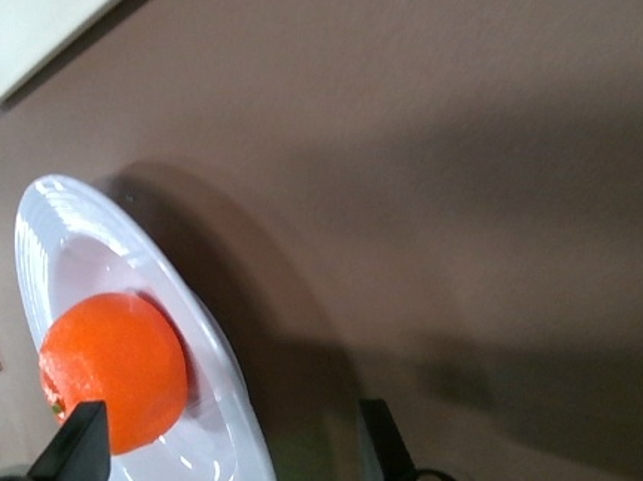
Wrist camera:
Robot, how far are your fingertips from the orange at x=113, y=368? The straight-line distance between the gripper tips and the orange at x=113, y=368 is 100 millimetres.
